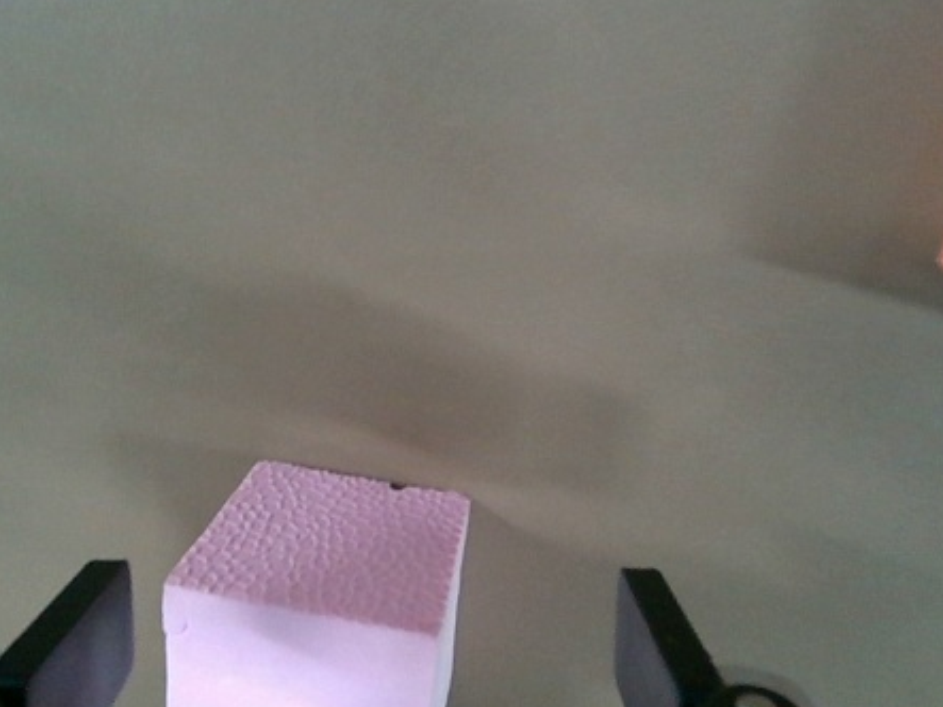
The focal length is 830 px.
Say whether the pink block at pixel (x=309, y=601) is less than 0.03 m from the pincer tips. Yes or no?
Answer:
yes
